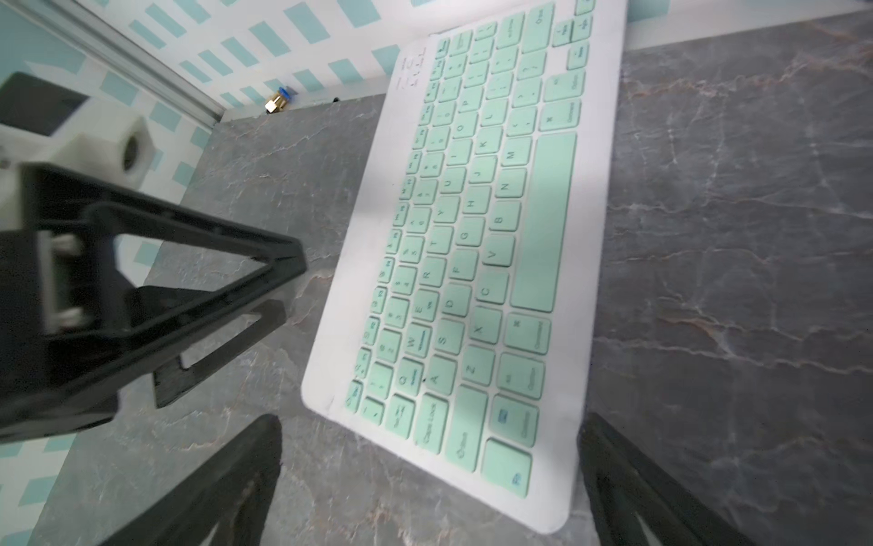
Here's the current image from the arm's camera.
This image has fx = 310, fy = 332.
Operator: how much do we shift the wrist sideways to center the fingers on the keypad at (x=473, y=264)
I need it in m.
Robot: Estimate: 0.021 m to the right.
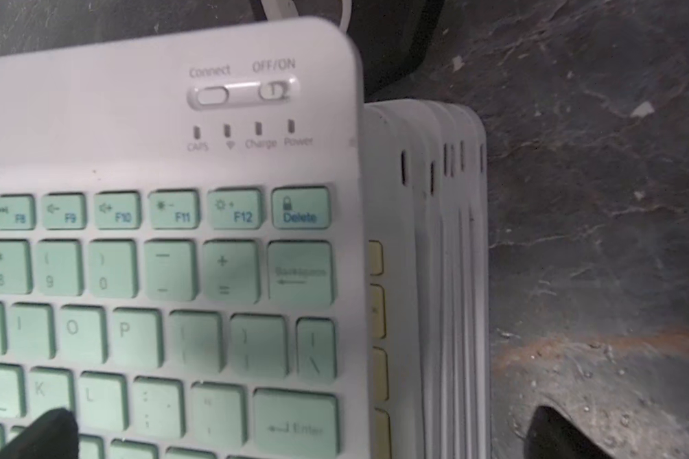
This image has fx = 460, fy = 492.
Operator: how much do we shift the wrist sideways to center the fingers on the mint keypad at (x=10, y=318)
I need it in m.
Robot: Estimate: 0.081 m to the left.
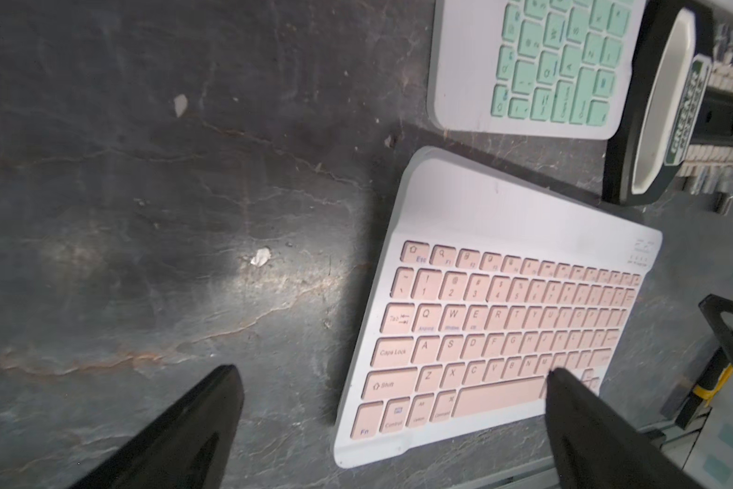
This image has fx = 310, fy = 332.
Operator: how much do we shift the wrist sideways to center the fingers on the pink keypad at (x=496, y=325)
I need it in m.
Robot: Estimate: 0.067 m to the right.
